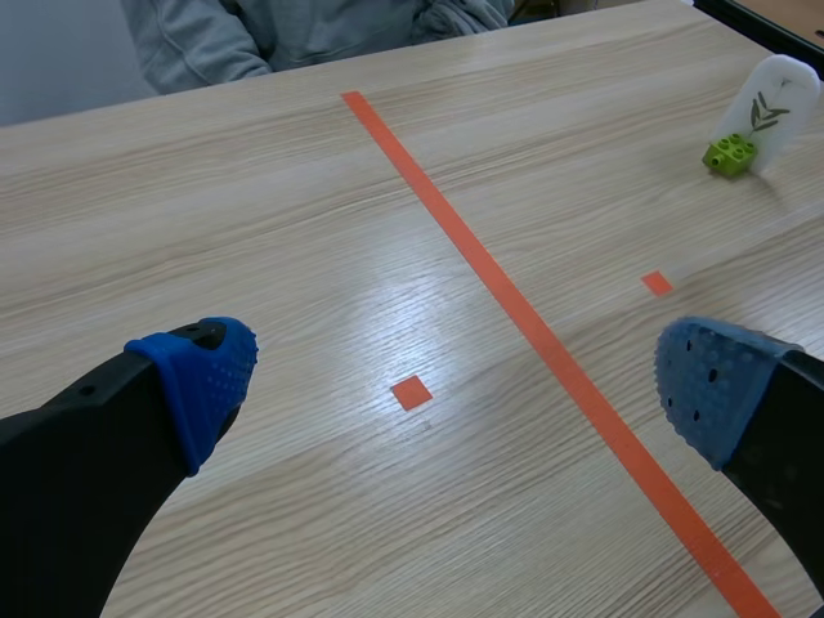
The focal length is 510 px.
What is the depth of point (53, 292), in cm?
34.5
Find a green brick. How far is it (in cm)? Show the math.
Pixel: (730, 155)
Edges: (712, 144), (749, 166)
Apparent size = √((749 - 712)² + (166 - 144)²) = 43 px
Physical size ≈ 3.9 cm
Distance = focal length × physical size / apparent size = 510 × 3.9 / 43 = 46.3 cm
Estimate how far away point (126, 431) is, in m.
0.077
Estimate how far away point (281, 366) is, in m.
0.326
